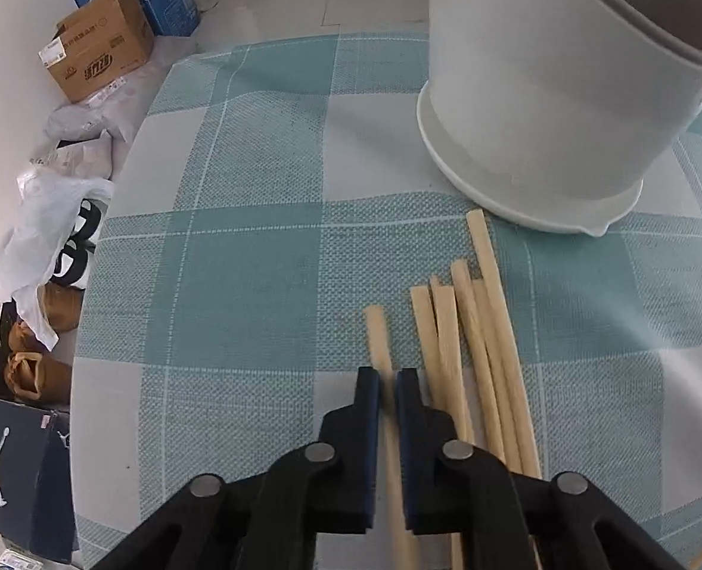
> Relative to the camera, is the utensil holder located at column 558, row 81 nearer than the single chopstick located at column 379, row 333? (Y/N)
Y
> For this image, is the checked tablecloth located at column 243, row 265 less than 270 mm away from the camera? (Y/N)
Y
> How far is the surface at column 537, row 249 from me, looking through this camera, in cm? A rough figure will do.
About 14 cm.
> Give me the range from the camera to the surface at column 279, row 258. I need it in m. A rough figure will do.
Estimated at 0.14 m.
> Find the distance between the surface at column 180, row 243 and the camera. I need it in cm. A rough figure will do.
15 cm, roughly.
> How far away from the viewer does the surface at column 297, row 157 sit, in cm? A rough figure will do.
Around 16 cm.
